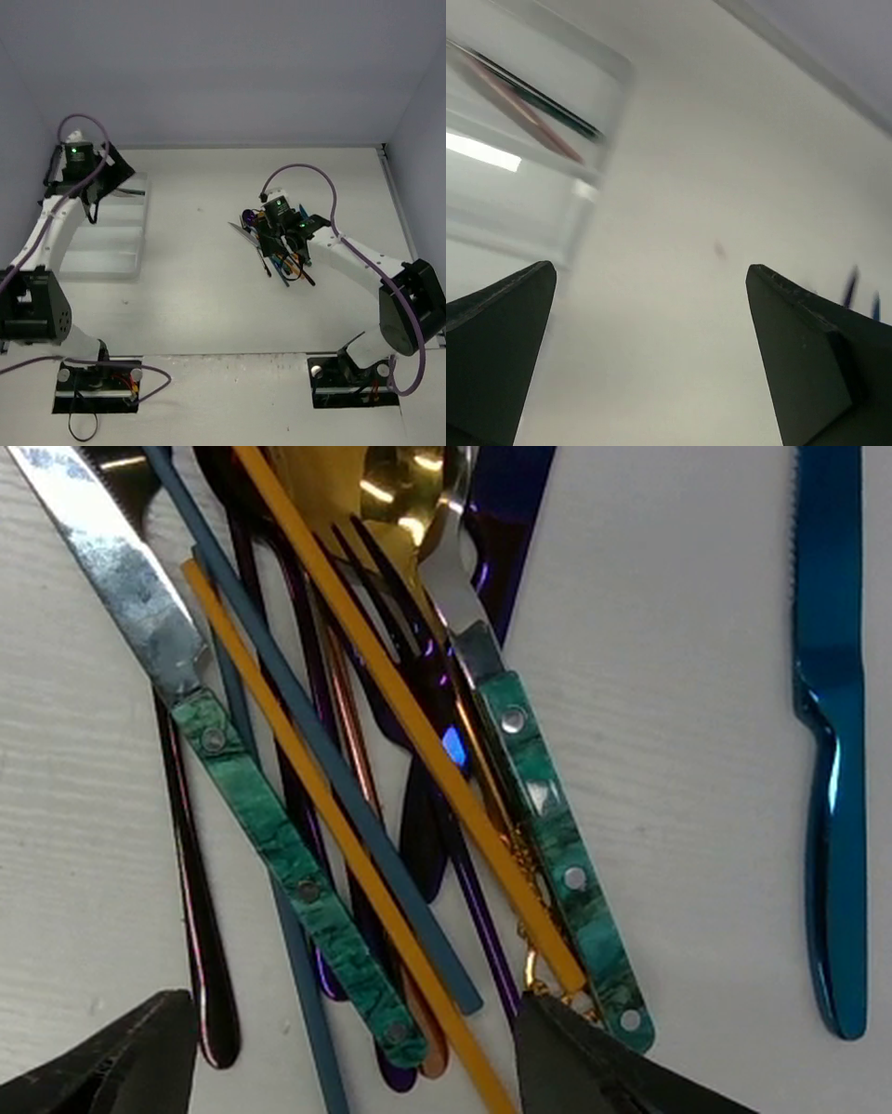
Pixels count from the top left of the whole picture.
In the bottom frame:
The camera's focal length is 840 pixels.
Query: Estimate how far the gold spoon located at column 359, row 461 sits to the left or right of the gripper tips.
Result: Right 0.1 cm.
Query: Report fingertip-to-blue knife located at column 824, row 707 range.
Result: 17.2 cm.
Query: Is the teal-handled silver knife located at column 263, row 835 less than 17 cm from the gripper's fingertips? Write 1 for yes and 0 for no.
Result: 1
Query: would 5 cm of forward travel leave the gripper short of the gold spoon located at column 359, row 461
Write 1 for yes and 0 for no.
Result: 1
